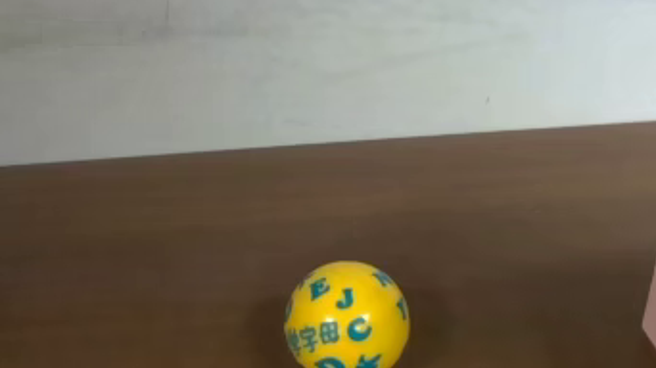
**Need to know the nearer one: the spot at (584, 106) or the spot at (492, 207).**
The spot at (492, 207)

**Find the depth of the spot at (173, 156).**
62.7 centimeters

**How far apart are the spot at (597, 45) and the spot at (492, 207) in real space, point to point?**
21.6 centimeters

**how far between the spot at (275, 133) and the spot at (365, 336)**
34.1 centimeters

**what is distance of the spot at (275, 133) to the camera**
62.3 centimeters

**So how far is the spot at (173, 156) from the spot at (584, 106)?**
40.9 centimeters

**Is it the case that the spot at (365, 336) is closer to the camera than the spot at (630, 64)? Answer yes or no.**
Yes

